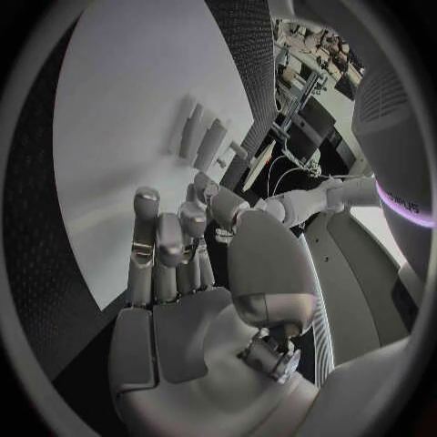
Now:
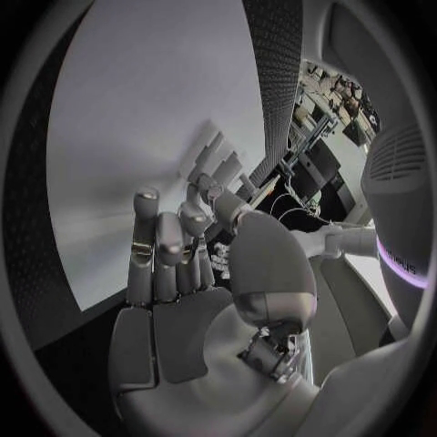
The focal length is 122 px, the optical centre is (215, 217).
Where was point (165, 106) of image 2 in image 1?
[146, 94]
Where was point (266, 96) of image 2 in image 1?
[241, 62]
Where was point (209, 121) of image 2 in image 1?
[188, 95]
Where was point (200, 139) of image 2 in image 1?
[182, 114]
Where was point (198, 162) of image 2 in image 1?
[183, 135]
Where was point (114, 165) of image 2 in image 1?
[110, 155]
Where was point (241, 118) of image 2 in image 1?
[219, 88]
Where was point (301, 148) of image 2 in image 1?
[293, 109]
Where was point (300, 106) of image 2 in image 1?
[287, 68]
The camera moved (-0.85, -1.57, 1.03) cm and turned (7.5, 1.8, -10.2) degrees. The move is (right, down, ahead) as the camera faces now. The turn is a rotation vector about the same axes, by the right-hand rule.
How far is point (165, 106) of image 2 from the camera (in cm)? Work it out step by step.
Match in image 1: (146, 94)
Lens distortion: too large to triangulate
Depth ~ 6.4 cm
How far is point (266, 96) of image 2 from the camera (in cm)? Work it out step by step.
Match in image 1: (241, 62)
Lens distortion: too large to triangulate
Depth ~ 12.4 cm
